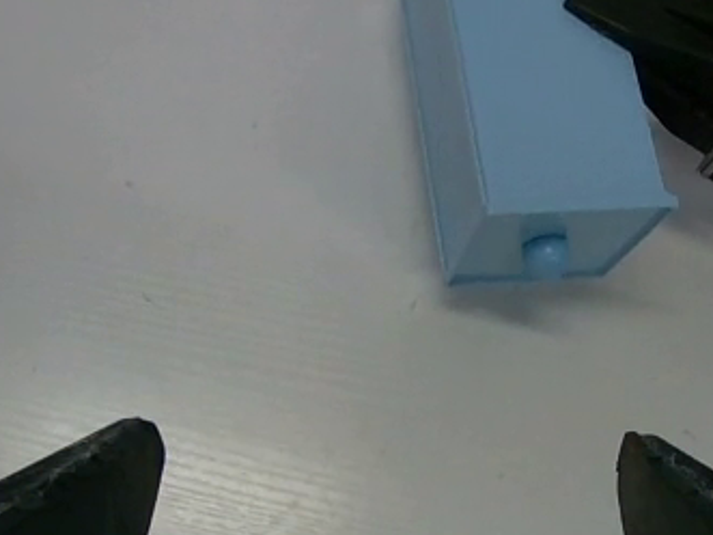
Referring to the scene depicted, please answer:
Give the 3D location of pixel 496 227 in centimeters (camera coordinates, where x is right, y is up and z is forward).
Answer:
(5.3, 1.5, 31.9)

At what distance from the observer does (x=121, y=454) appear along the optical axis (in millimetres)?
135

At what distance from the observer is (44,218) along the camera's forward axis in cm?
38.8

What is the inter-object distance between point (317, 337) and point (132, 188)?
0.356ft

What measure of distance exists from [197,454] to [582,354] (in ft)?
0.593

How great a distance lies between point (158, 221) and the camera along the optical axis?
393 mm

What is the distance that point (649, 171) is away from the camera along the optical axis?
0.319 m

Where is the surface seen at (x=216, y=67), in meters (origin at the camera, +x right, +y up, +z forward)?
(-0.067, 0.095, 0.424)

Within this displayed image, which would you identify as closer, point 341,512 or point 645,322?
point 341,512

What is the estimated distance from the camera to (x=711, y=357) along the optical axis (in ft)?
1.299

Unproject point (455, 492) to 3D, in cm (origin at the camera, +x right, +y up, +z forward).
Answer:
(4.3, -9.8, 36.2)

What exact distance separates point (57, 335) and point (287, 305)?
0.325ft

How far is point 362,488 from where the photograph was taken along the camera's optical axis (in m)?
0.359

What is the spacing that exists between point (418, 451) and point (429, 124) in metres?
0.146

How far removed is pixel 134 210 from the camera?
0.394 metres

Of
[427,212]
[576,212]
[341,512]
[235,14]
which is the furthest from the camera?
[235,14]

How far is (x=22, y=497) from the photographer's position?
0.107 metres

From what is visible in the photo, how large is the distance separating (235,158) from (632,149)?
183 millimetres

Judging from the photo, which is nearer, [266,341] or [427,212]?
[266,341]

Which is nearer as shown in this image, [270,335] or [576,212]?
[576,212]

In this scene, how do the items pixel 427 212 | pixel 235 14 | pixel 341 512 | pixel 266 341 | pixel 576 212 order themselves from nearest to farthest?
pixel 576 212
pixel 341 512
pixel 266 341
pixel 427 212
pixel 235 14

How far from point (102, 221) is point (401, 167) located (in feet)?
0.460

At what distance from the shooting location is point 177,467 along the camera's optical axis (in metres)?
0.355
